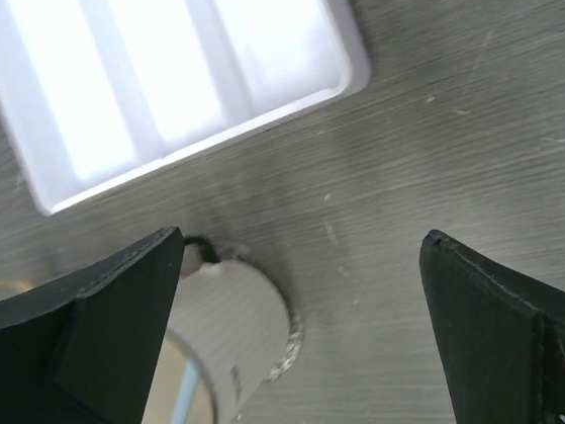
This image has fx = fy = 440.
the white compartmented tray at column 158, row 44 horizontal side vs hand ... Left.
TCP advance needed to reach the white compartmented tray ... 190 millimetres.
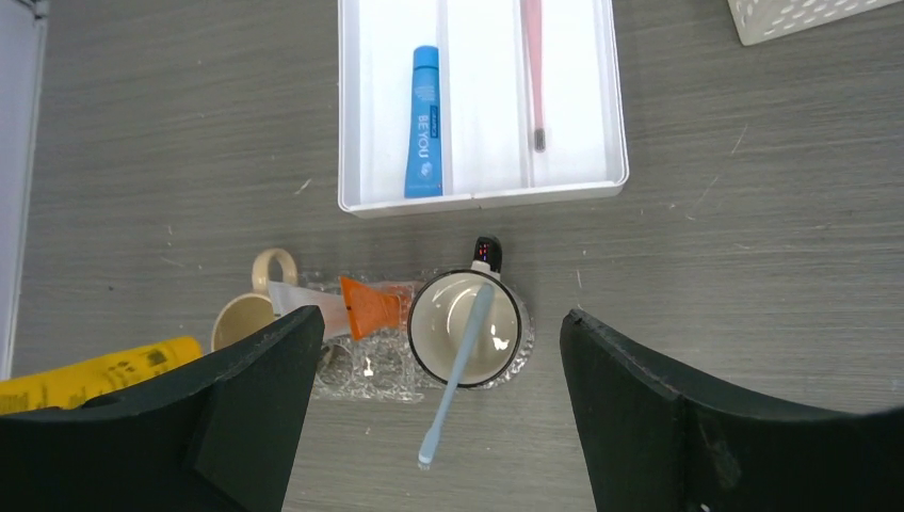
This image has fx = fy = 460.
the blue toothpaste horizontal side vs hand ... Left.
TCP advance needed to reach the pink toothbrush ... 391 millimetres.
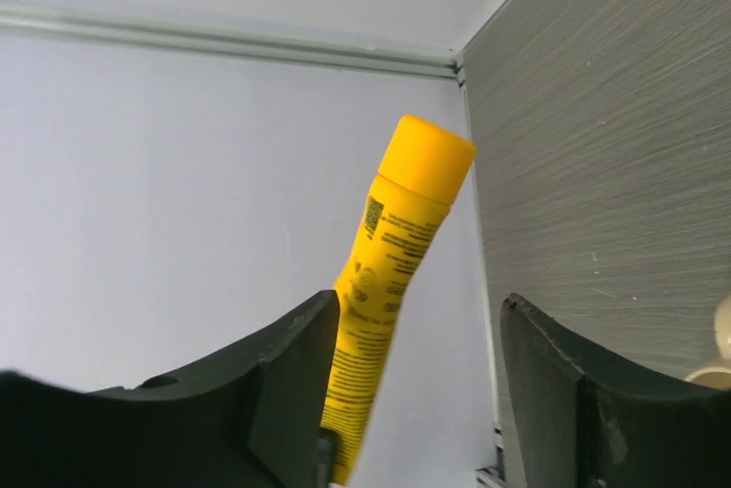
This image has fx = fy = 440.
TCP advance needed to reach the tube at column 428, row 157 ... 28 millimetres.
